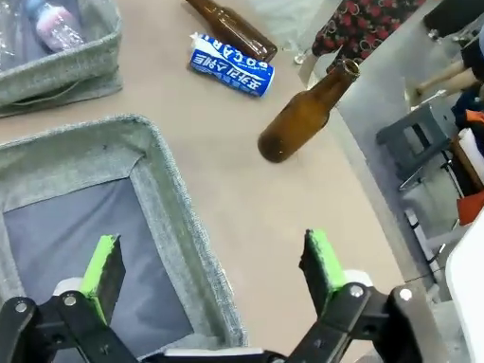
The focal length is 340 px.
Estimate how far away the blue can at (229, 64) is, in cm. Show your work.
Real span: about 12.5 cm
Edge pixels: (192, 47), (269, 84)
Apparent span = sqrt((269 - 192)^2 + (84 - 47)^2) = 85 px
Depth = focal length * real span / apparent span = 340 * 12.5 / 85 = 50.0 cm
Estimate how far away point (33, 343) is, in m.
0.079
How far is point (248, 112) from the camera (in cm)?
51.4
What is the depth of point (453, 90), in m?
1.849
